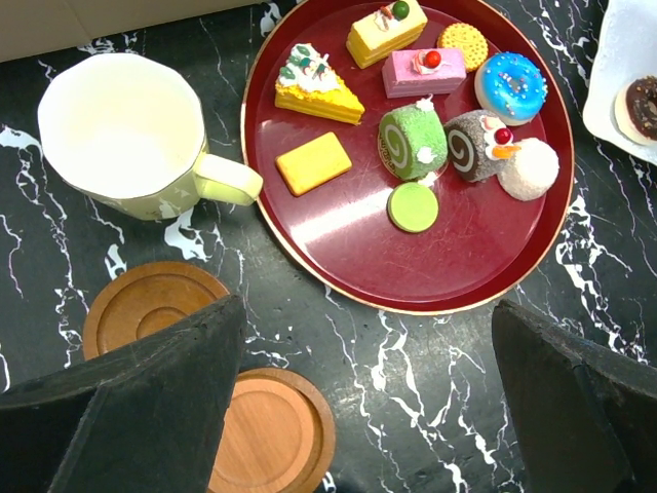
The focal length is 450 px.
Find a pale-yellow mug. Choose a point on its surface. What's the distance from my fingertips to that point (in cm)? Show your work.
Where the fingertips would meet: pixel (366, 303), depth ≈ 14.9 cm
Pale-yellow mug: pixel (120, 117), depth ≈ 24.0 cm
Ahead = object depth − fingertip depth = 24.0 − 14.9 = 9.1 cm
Right of the fingertips ≈ -13.6 cm
Down from the fingertips ≈ -9.1 cm
Distance = √(ahead² + right² + down²) = √(9.1² + (-13.6)² + (-9.1)²) = 18.7 cm
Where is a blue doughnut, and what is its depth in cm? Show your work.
Pixel: (510, 81)
Edges: (485, 62), (536, 113)
Size in the image = √((536 − 485)² + (113 − 62)²) = 72 px
Actual size ≈ 6.6 cm
Depth = focal length × actual size ÷ size in the image = 450 × 6.6 ÷ 72 = 41.2 cm
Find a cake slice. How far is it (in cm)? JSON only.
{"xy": [313, 92], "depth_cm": 34.9}
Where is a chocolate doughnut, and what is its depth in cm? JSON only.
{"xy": [649, 115], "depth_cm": 44.4}
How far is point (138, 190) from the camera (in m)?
0.238
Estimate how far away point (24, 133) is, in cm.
32.6
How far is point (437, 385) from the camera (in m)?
0.386
